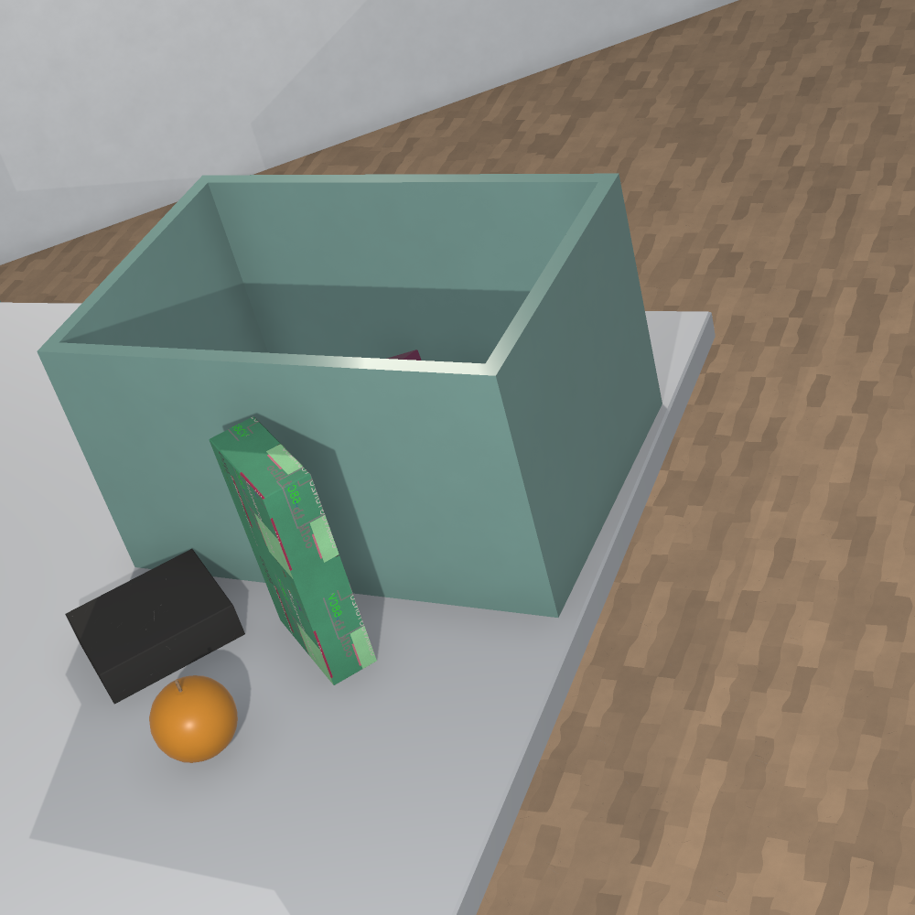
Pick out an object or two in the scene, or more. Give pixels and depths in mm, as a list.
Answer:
- box (294, 548): 1151 mm

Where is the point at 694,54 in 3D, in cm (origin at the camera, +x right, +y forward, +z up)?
(51.6, 365.7, 87.8)

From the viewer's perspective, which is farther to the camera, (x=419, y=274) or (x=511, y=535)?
(x=419, y=274)

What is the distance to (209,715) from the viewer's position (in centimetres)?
116.3

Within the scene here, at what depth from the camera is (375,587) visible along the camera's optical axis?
4.227 feet

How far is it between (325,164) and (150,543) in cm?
238.5

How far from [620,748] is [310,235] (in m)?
0.958

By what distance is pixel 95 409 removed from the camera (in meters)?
1.281

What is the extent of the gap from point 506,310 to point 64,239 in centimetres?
243.0

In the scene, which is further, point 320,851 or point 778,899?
point 778,899

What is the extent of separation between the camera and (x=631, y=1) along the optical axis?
3.746 meters

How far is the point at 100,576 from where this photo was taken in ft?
4.571

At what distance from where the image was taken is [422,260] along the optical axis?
1.391 meters

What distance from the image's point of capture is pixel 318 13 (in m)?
3.537

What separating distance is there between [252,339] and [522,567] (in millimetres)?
420

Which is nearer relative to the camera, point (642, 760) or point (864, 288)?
point (642, 760)

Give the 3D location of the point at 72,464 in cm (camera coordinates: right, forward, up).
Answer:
(-35.2, 153.7, -0.6)

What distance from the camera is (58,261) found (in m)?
3.563
